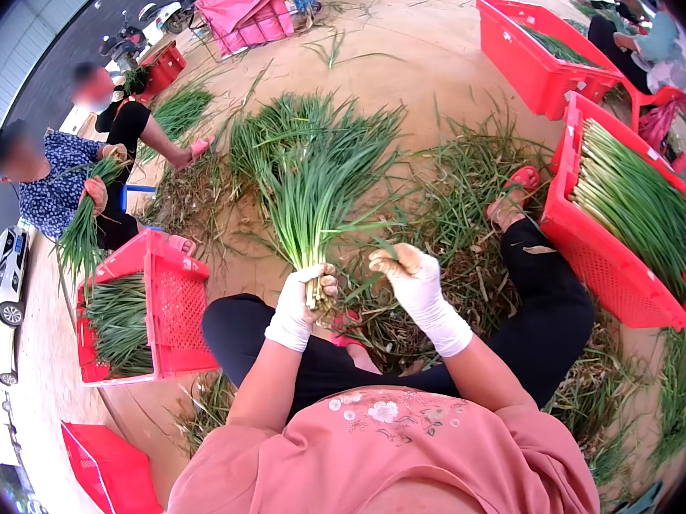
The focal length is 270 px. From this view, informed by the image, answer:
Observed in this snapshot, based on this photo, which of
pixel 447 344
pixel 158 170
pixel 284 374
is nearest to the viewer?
pixel 447 344

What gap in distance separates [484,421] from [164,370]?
2.124 feet

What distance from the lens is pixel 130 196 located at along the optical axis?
1.227 meters

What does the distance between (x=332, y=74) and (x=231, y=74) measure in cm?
73.1

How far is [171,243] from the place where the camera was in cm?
89.6

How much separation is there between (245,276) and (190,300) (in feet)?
0.672

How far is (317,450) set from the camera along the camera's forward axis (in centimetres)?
20.6

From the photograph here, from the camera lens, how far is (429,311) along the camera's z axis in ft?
1.077

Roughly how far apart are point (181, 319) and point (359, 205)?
0.638 meters

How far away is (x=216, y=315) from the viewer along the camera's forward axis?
0.466m

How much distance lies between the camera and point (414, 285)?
32.2 centimetres

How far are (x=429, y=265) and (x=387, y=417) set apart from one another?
0.613ft

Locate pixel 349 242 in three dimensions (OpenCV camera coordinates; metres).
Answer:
(0.020, -0.041, 0.788)

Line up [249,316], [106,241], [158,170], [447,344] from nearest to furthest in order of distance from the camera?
1. [447,344]
2. [249,316]
3. [106,241]
4. [158,170]

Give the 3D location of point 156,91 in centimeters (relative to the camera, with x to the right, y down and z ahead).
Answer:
(-154.5, -137.7, 150.4)

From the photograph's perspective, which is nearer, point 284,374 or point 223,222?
point 284,374

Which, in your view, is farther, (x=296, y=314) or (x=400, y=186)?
(x=400, y=186)

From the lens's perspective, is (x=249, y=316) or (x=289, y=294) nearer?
(x=289, y=294)

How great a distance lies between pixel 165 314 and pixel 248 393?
1.533 ft

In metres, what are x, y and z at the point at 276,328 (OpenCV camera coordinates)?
(-0.099, 0.109, 0.388)

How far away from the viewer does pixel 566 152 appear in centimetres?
38.8

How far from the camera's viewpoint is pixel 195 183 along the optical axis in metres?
1.012

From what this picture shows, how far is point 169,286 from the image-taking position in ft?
2.241
